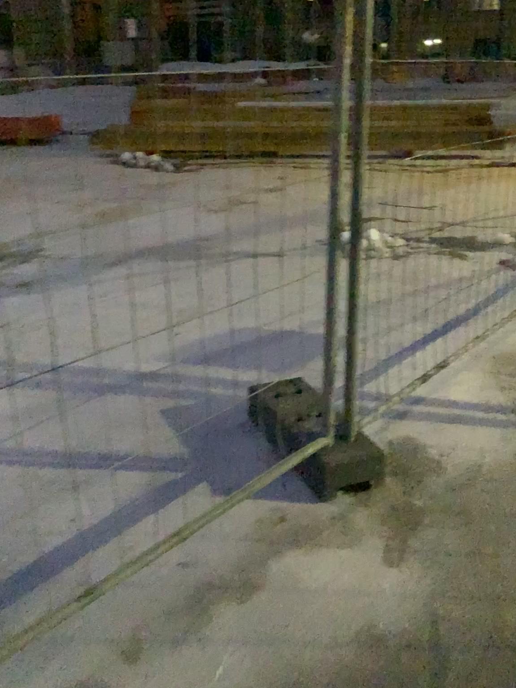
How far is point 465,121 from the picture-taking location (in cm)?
282

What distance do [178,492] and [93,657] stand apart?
0.69 m

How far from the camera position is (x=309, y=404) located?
2.71 metres

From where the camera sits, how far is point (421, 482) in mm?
2480

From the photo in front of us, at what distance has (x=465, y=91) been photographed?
271 cm

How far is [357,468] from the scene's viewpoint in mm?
2426

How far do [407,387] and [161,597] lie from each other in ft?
5.25

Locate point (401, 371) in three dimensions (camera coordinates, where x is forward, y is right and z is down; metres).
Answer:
(3.34, 0.67, 0.13)

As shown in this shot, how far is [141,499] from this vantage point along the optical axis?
235 centimetres

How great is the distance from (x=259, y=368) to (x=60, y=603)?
1.55 metres

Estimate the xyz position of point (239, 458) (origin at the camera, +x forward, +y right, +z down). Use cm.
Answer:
(258, -7, 41)

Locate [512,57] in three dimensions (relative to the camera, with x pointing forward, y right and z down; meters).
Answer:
(3.01, 1.08, -1.22)

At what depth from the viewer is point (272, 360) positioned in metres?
3.32

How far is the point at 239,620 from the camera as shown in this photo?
188cm

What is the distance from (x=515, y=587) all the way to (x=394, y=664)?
1.54 ft

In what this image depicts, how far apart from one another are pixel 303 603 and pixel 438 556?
45 centimetres

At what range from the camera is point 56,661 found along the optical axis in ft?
5.74
